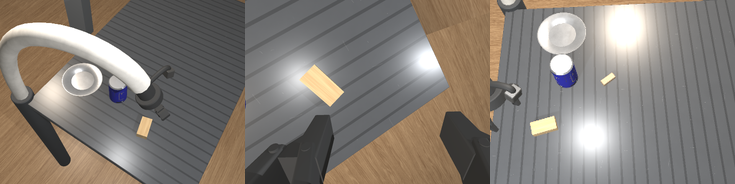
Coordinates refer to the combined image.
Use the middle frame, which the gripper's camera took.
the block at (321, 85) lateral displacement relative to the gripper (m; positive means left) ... +0.102
